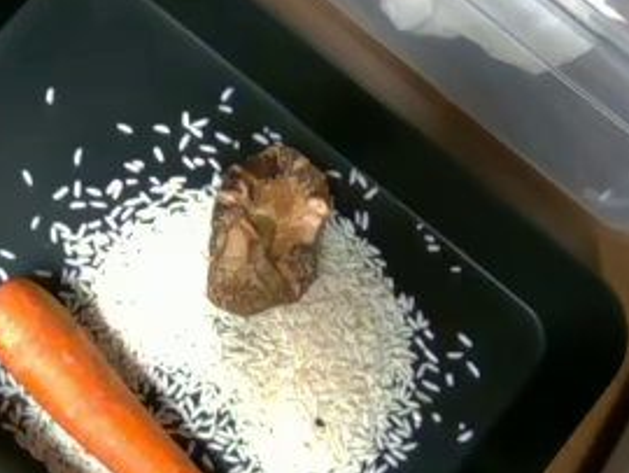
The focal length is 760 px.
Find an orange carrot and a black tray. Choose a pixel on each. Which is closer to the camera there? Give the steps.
Orange carrot: at (43, 346), depth ≈ 26.0 cm
Black tray: at (73, 8), depth ≈ 30.5 cm
Depths: 26.0 < 30.5
Answer: orange carrot
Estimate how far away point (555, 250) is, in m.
0.27
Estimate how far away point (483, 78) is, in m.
0.27
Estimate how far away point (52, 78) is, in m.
0.30
